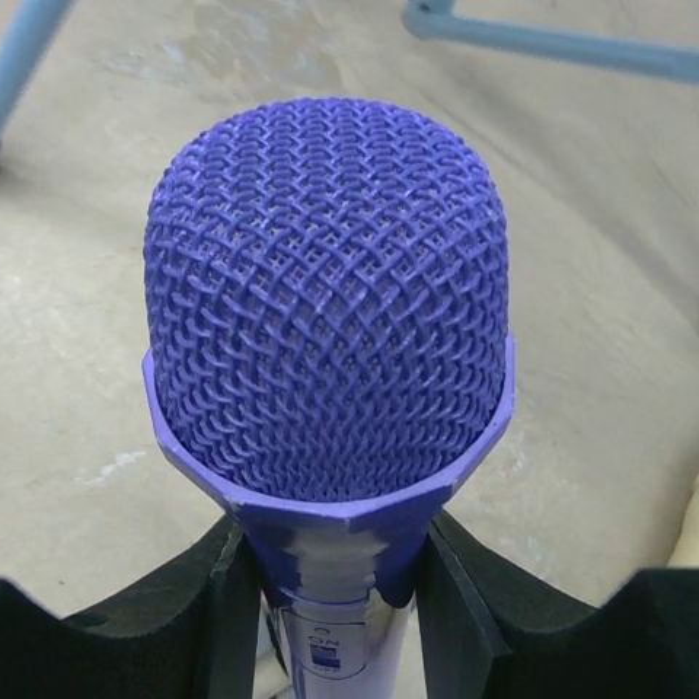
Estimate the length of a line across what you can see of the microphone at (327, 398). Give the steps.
Real size ≈ 4.4 cm
Endpoints: (149, 398), (513, 398)
Size in the image = 513 − 149 = 364 px
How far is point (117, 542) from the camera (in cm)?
25.9
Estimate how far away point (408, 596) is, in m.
0.117
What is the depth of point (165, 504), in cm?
26.4
